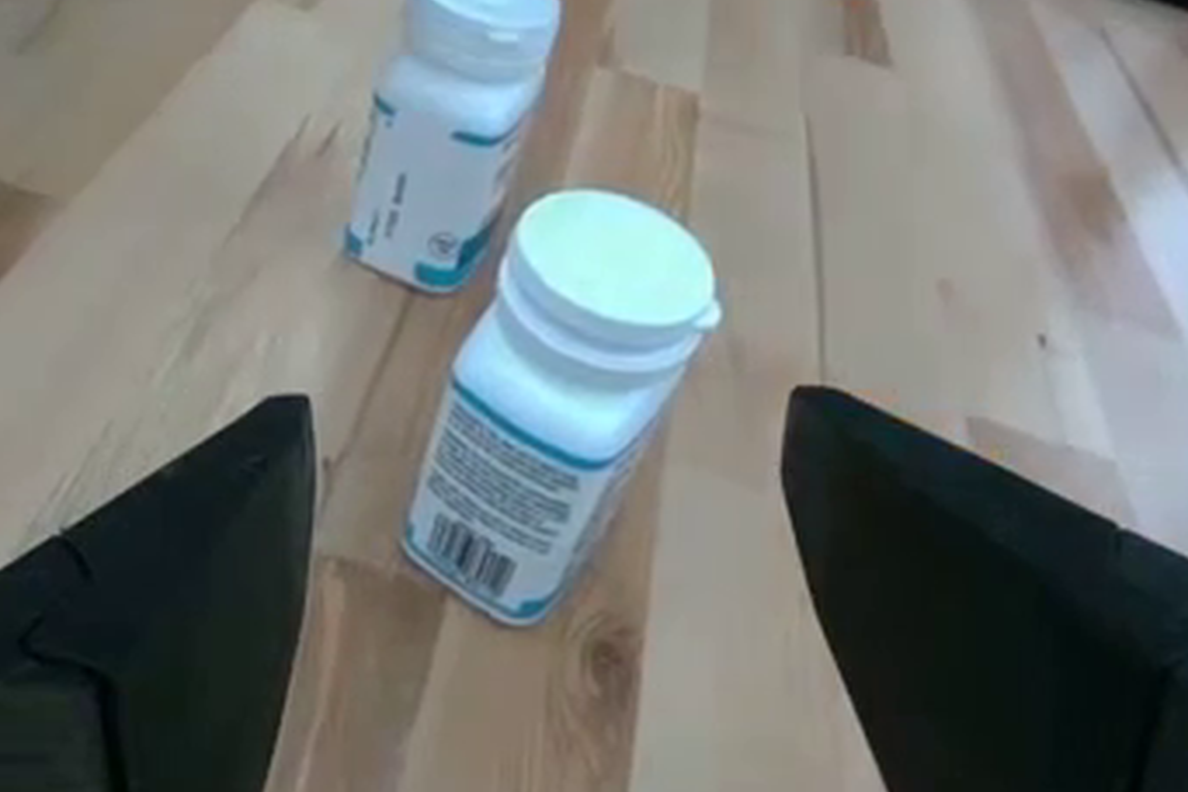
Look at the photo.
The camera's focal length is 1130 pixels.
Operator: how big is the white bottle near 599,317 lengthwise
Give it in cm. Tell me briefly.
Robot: Around 9.1 cm, longest side.
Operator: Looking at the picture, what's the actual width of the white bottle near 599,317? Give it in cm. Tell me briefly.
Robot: Approximately 3.9 cm.
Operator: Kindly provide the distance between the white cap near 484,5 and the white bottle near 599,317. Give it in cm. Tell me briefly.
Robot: Roughly 11.2 cm.
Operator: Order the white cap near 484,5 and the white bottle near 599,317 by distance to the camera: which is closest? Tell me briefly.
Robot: The white bottle is in front.
